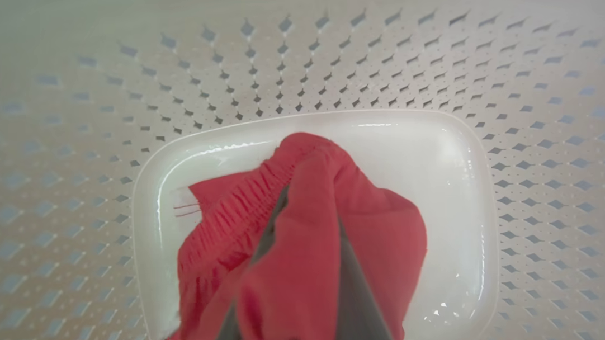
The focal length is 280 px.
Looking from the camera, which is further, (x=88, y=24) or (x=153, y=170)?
(x=153, y=170)

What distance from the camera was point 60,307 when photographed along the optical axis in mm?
115

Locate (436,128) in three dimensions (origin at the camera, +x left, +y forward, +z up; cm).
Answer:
(-9.9, 20.2, 3.0)

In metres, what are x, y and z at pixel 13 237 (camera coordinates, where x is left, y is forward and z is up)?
(0.103, 0.096, -0.024)

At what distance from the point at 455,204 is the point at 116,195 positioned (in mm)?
227

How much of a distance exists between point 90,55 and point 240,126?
0.337 ft

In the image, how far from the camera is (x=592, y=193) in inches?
5.71

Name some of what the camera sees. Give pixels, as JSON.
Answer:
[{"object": "clothes", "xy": [385, 233]}]

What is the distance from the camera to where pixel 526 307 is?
185 mm

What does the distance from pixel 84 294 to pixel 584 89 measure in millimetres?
262

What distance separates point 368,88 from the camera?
159 mm

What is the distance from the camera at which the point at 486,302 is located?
20.8cm

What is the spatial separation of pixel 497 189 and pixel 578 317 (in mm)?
92

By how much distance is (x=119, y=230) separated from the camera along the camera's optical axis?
15.5 cm

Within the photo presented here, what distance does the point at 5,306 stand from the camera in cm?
9.2

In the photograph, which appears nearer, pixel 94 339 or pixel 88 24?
pixel 88 24

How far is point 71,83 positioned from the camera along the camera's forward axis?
9.6 centimetres

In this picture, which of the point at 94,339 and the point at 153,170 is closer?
the point at 94,339
